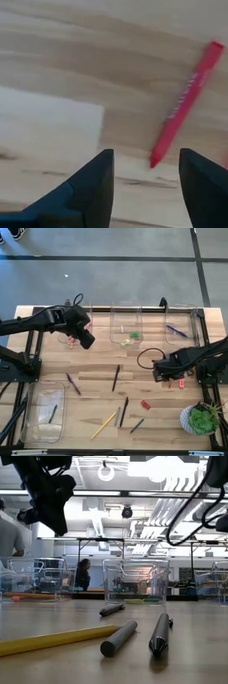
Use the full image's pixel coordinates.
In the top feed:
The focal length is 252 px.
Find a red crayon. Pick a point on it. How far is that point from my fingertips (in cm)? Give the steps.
Where the fingertips would meet: pixel (150, 158), depth ≈ 10.9 cm
Red crayon: pixel (186, 103), depth ≈ 15.7 cm
Ahead = object depth - fingertip depth = 15.7 - 10.9 = 4.8 cm
Right of the fingertips ≈ 2.7 cm
Down from the fingertips ≈ -2.6 cm
Distance = sqrt(ahead^2 + right^2 + down^2) = sqrt(4.8^2 + 2.7^2 + (-2.6)^2) = 6.1 cm
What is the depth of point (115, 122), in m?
0.164
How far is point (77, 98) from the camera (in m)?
0.159
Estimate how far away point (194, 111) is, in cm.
16.0
